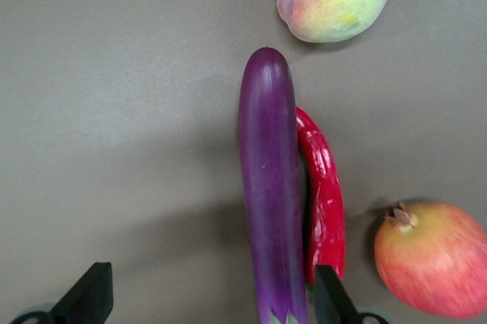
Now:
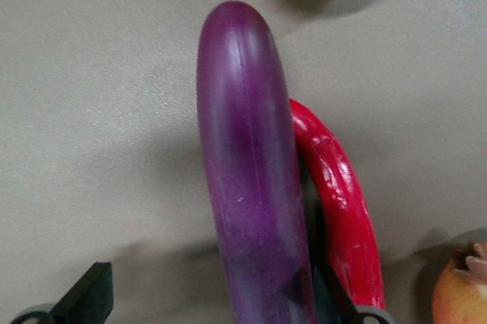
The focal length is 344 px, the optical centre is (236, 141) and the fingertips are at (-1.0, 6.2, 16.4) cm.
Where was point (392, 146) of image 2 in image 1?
[357, 140]
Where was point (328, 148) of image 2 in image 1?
[316, 139]
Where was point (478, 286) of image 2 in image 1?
[399, 226]
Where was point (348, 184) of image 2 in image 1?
[328, 162]
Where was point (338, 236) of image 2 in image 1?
[319, 193]
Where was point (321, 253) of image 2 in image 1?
[307, 204]
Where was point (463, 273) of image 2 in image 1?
[391, 219]
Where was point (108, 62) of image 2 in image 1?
[172, 74]
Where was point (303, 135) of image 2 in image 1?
[301, 130]
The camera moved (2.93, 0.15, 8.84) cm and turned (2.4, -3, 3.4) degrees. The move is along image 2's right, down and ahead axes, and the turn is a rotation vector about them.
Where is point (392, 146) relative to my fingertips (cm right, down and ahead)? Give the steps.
In image 1: (357, 140)
Lens distortion: small
Corrected for the turn = (357, 140) rotated by (-2.4, 3, -3.4) degrees = (378, 147)
Shift in x = 378 - 392 = -14 px
Pixels from centre = 378 - 236 = 142 px
Depth = (focal length × move right - pixels from centre × move ahead) / shift = (344 × 2.93 - 142 × 8.84) / (-14) = (1007.92 - 1255.28) / (-14) = -247.36 / (-14) = 17.7 cm
Right of the camera = (x - centre x) × depth / focal length = (392 - 236) × 17.7 / 344 = 8.0 cm
Down from the camera = (y - centre y) × depth / focal length = (146 - 141) × 17.7 / 344 = 0.3 cm
From the fingertips = (right, down, depth) - fingertips = (8.0, 0.3, 17.7) - (-1.0, 6.2, 16.4) = (9.0, -5.9, 1.3) cm
Between the fingers? no
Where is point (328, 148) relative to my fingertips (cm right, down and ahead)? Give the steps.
In image 1: (316, 139)
Lens distortion: small
Corrected for the turn = (316, 139) rotated by (-2.4, 3, -3.4) degrees = (335, 148)
Shift in x = 335 - 328 = 7 px, too small to triangulate
Depth by eye ≈ 16.2 cm
Right of the camera = (x - centre x) × depth / focal length = (328 - 236) × 16.2 / 344 = 4.3 cm
Down from the camera = (y - centre y) × depth / focal length = (148 - 141) × 16.2 / 344 = 0.3 cm
From the fingertips = (right, down, depth) - fingertips = (4.3, 0.3, 16.2) - (-1.0, 6.2, 16.4) = (5.3, -5.9, -0.2) cm
Between the fingers? no
